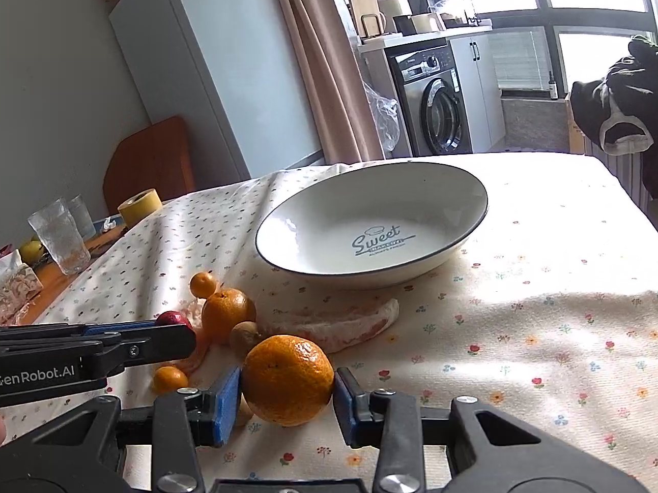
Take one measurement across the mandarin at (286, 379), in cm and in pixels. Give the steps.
Physical span ≈ 3.3 cm
Endpoints: (274, 423), (299, 337)
Span in pixels = √((299 - 274)² + (423 - 337)²) = 90 px
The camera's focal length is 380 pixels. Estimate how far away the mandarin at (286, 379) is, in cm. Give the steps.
Distance = focal length × physical span / span in pixels = 380 × 3.3 / 90 = 13.9 cm
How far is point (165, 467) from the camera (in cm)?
6.1
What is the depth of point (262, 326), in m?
0.27
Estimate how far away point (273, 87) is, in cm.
109.8
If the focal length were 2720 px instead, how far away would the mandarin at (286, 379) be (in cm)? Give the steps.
Distance = focal length × physical span / span in pixels = 2720 × 3.3 / 90 = 99.7 cm
